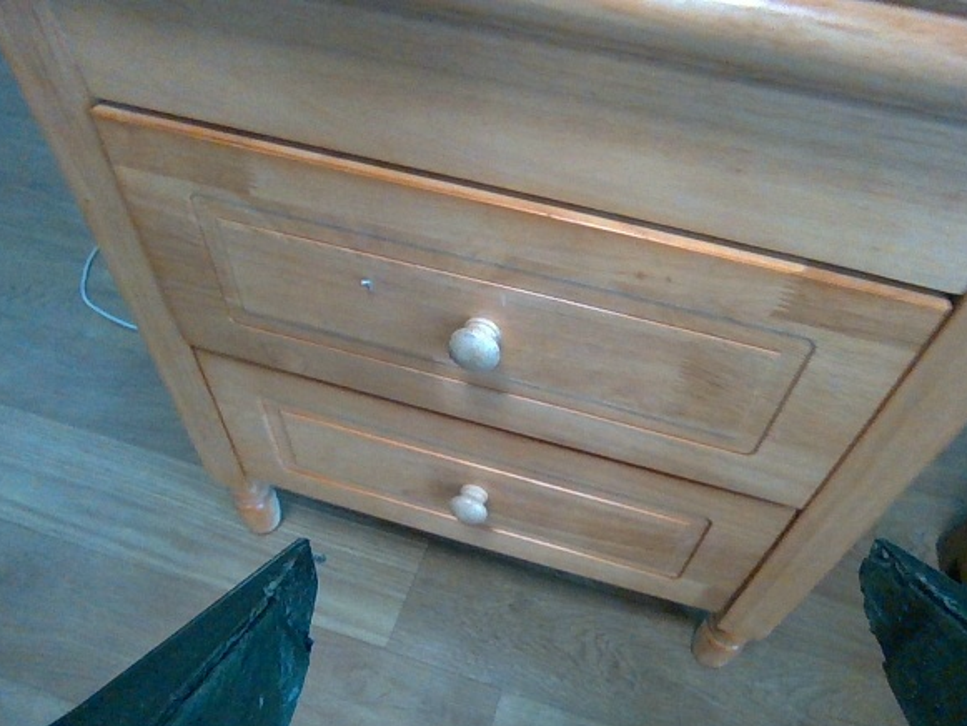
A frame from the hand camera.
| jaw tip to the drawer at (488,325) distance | 226 mm. |
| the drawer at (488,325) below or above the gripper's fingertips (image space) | Above. |
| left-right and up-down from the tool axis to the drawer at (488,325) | Left: 25 mm, down: 55 mm. |
